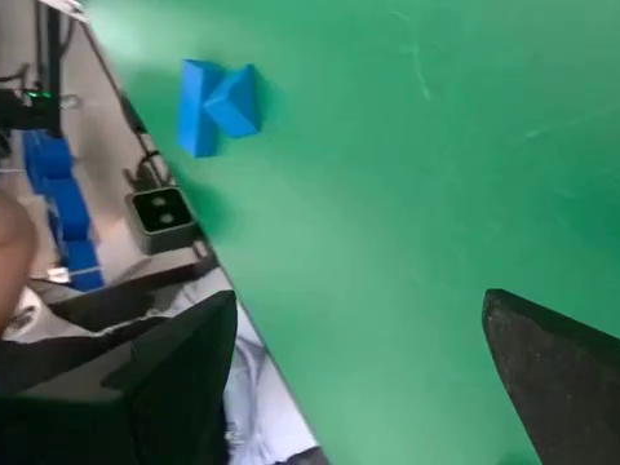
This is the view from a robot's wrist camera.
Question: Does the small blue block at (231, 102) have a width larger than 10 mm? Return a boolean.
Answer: True

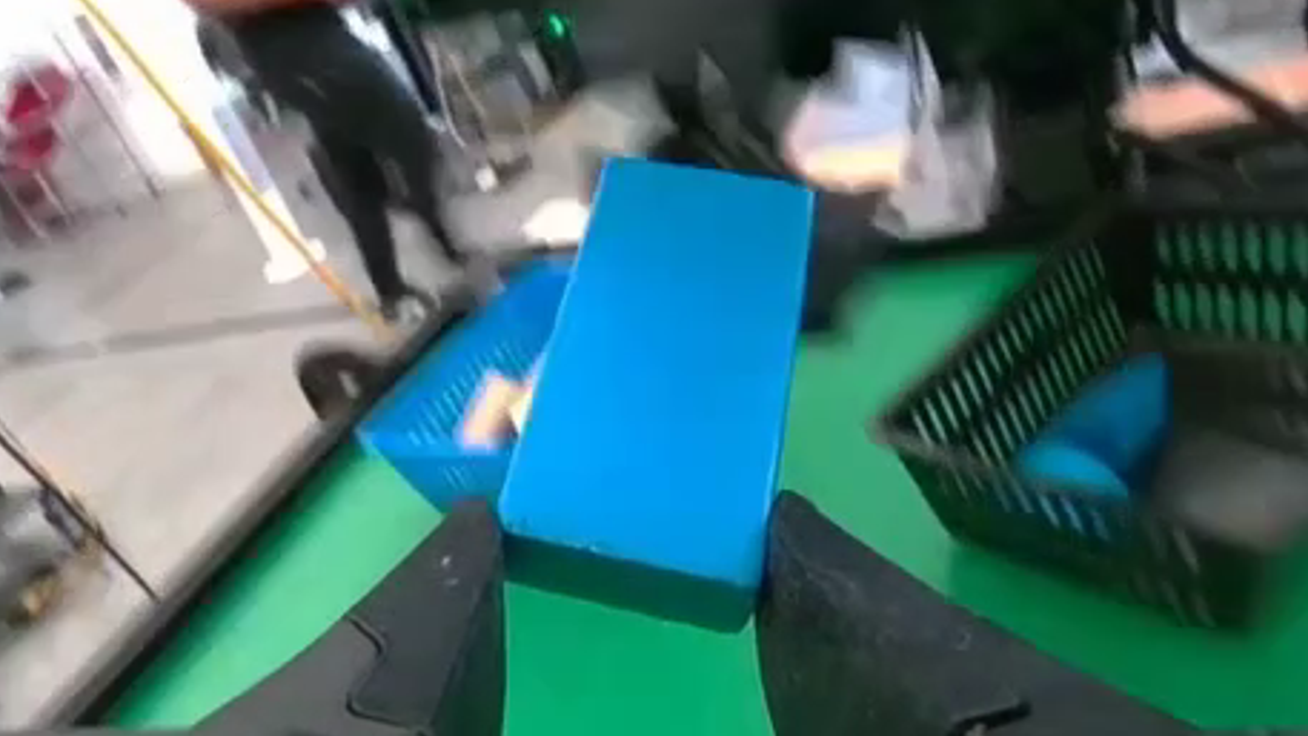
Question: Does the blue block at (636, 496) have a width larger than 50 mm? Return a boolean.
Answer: False

